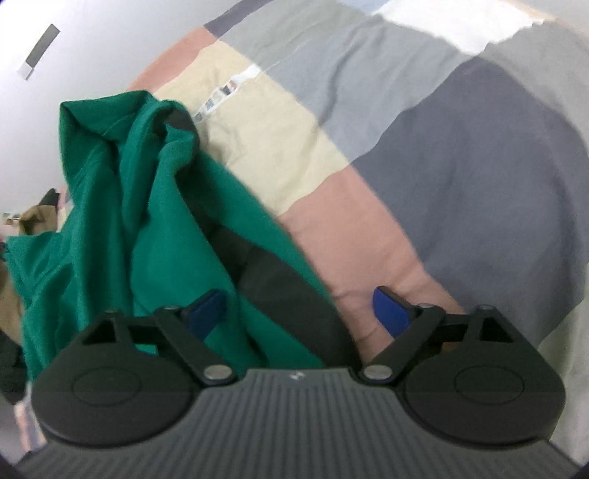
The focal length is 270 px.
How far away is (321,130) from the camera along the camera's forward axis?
20.2cm

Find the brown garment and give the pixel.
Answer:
(37, 220)

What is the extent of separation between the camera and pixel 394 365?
59 mm

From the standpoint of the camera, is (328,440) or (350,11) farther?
(350,11)

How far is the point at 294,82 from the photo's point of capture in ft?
0.802

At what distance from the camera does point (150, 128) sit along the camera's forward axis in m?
0.239

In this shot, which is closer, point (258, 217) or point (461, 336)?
point (461, 336)

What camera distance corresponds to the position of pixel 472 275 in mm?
115

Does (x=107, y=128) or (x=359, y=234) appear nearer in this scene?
(x=359, y=234)

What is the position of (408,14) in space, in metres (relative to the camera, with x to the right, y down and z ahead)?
(0.117, -0.227, 0.208)

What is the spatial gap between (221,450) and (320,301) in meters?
0.110

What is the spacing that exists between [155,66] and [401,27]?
53.7 cm

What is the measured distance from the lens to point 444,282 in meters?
0.123

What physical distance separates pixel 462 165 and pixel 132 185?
0.892 feet

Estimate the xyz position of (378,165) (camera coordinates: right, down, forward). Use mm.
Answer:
(51, -40, 166)

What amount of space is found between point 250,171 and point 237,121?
3.09 inches

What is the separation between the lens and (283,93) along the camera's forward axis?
0.803ft

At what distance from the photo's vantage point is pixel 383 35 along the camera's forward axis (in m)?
0.213
